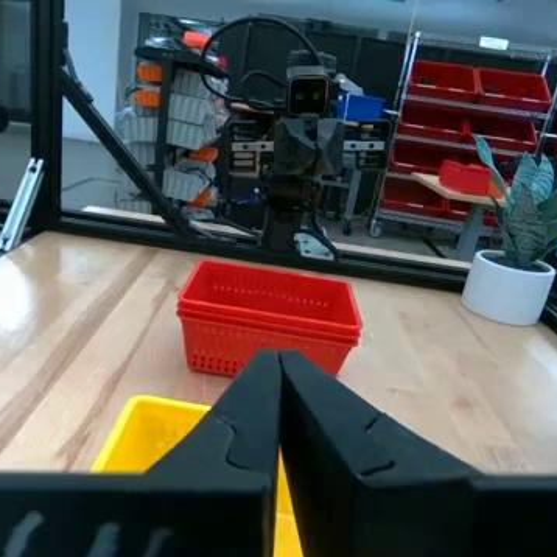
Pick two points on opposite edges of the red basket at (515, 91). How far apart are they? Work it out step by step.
Actual size: about 50.3 cm
Edges: (479, 86), (550, 94)
Size in pixels = sqrt((550 - 479)^2 + (94 - 86)^2) = 71 px
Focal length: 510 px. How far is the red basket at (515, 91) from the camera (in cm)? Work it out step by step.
Depth = focal length * actual size / size in pixels = 510 * 50.3 / 71 = 361.3 cm
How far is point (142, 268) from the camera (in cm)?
66.8
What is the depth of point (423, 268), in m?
0.772
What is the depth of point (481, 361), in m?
0.530
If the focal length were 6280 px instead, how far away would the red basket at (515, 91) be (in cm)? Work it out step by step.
Depth = focal length * actual size / size in pixels = 6280 * 50.3 / 71 = 4449.1 cm
